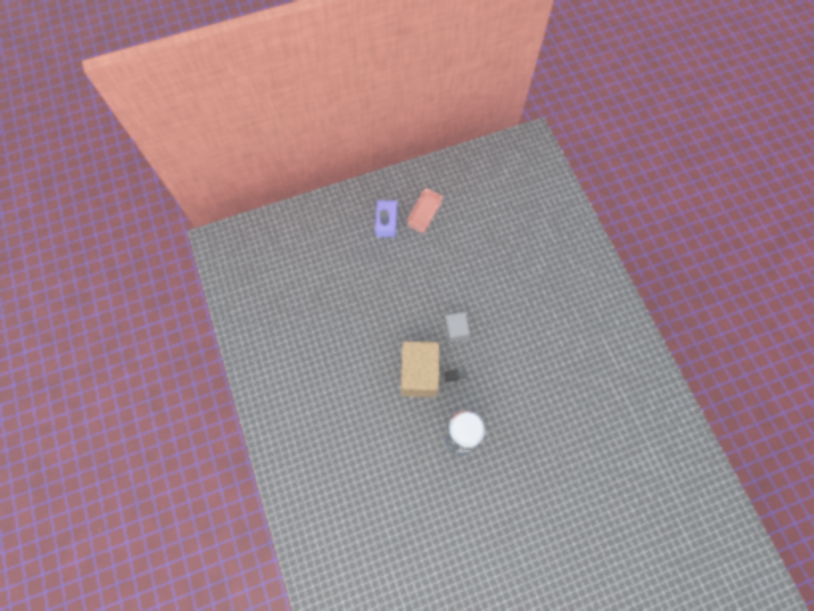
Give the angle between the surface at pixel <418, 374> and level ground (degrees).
~0°
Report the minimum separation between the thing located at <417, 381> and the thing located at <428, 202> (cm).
~23.7 centimeters
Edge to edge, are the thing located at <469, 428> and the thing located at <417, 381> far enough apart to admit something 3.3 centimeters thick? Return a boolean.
true
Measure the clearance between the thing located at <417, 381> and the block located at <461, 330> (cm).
~2.8 centimeters
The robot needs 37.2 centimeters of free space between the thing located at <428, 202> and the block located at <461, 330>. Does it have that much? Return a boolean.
false
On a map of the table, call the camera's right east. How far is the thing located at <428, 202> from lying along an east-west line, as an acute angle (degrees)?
~63°
